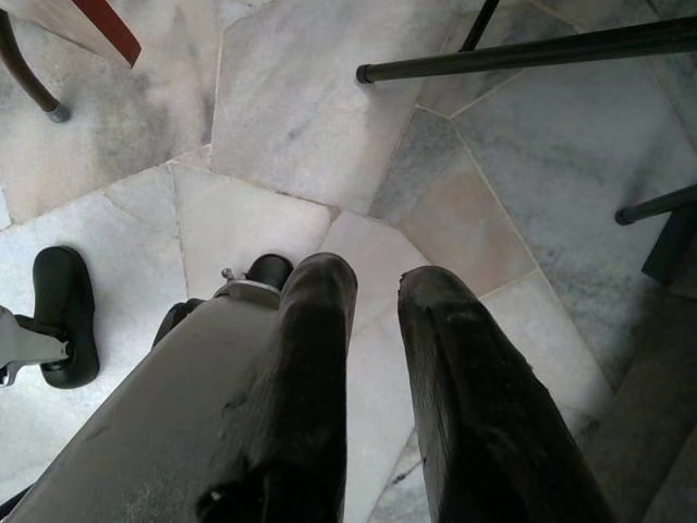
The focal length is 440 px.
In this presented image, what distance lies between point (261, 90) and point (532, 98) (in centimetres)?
39.5

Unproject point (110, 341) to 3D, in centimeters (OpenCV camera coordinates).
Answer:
(-33.8, 12.3, 63.2)

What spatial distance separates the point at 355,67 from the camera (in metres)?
0.63

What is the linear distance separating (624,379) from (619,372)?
0.57 inches

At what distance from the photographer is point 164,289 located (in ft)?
2.07

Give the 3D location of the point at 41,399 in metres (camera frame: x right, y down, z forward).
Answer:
(-0.437, 0.207, 0.635)

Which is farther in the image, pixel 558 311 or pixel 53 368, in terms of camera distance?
pixel 558 311

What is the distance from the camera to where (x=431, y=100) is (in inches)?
25.07

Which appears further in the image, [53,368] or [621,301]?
[621,301]

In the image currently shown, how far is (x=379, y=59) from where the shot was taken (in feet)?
2.07

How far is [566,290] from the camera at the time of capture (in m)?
0.67

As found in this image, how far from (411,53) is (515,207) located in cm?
27.2

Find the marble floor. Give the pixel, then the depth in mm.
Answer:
[283,121], 627 mm

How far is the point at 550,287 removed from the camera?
66.5cm

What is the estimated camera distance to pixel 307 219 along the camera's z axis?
63.7 cm

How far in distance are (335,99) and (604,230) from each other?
0.45 m

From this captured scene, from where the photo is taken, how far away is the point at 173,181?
24.51 inches
